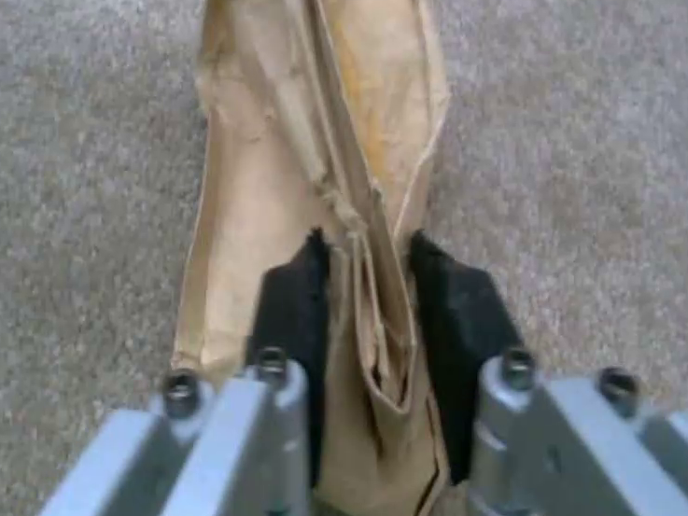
the point at x=599, y=252 camera range ... 18.7 cm
the point at x=259, y=100 camera range ... 14.2 cm
the point at x=440, y=216 camera range ... 17.9 cm
the point at x=229, y=360 camera range ... 12.5 cm
the point at x=334, y=186 camera range ... 12.2 cm
the point at x=523, y=5 camera range ... 23.9 cm
the point at x=224, y=269 distance from viewpoint ... 13.6 cm
